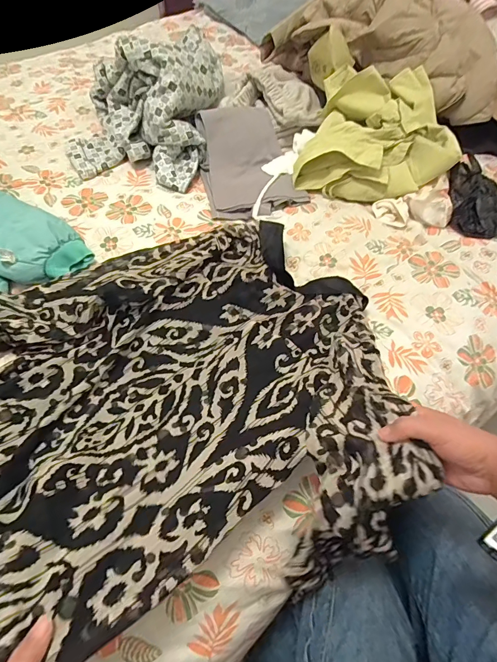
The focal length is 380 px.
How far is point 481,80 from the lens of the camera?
0.818m

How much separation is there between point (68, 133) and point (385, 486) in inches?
39.01

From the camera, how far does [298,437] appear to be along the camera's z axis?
1.409 feet

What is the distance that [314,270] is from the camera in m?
0.698

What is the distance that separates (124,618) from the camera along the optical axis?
334 mm

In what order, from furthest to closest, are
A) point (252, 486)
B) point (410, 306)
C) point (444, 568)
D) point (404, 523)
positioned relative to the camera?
point (410, 306), point (404, 523), point (444, 568), point (252, 486)

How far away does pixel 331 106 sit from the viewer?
81.7 cm

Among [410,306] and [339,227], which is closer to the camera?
[410,306]

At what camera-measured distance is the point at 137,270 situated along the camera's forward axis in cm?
63.5

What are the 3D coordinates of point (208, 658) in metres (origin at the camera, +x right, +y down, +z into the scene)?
(-0.046, 0.381, 0.437)

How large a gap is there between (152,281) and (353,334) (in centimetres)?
33.4

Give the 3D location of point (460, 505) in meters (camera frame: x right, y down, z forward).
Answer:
(0.287, 0.237, 0.508)

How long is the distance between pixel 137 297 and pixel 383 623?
0.543 metres

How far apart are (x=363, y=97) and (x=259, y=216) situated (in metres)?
0.358

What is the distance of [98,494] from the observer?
42.0cm

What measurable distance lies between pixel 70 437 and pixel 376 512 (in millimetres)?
367

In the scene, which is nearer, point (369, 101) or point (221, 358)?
point (221, 358)

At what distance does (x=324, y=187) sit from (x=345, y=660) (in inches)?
30.19

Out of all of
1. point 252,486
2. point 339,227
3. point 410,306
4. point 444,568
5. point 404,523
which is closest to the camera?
point 252,486

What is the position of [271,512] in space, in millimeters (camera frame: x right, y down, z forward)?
(30, 231, 479)

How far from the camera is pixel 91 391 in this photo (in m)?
0.526

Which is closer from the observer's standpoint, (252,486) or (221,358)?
(252,486)

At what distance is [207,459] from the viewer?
0.449m
